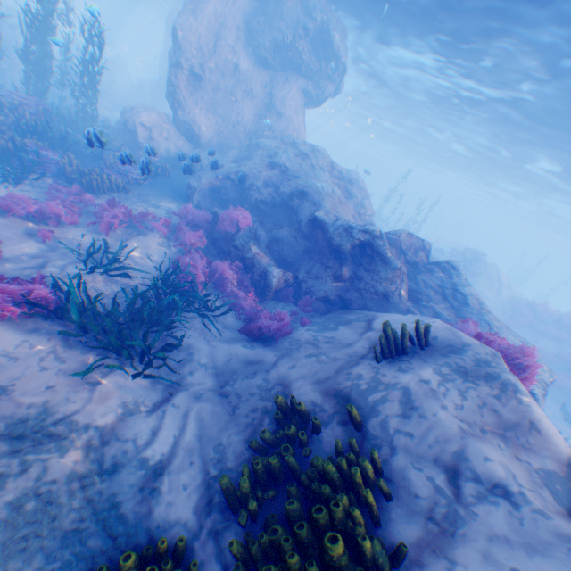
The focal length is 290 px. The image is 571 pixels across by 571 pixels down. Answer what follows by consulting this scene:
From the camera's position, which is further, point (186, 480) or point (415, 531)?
point (186, 480)

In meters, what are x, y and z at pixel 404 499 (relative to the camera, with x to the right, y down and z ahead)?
(1.48, 2.65, 3.55)

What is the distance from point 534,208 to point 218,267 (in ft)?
158

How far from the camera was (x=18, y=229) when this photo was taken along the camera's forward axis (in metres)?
7.57

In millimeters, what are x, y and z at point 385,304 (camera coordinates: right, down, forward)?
(3104, 593, 8828)

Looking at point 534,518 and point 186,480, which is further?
point 186,480

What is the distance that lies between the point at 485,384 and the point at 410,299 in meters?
5.49

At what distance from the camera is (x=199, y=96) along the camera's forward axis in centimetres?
1627

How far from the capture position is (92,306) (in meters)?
6.29

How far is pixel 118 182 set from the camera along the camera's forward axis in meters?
11.2

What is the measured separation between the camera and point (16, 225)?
302 inches

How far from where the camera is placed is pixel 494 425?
13.7 ft

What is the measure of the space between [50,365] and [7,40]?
31.3m

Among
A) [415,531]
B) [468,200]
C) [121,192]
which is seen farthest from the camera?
[468,200]

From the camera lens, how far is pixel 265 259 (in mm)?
9570

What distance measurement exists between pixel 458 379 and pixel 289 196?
9393 millimetres

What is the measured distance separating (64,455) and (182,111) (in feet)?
56.5

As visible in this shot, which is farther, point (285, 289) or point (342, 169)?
point (342, 169)

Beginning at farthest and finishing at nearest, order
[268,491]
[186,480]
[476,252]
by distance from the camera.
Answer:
[476,252] > [186,480] > [268,491]

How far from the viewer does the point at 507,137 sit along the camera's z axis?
72.1 feet

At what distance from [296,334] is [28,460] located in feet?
18.3

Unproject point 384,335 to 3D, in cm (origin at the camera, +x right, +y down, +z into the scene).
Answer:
(196, 98, 567)

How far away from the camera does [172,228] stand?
10.5m
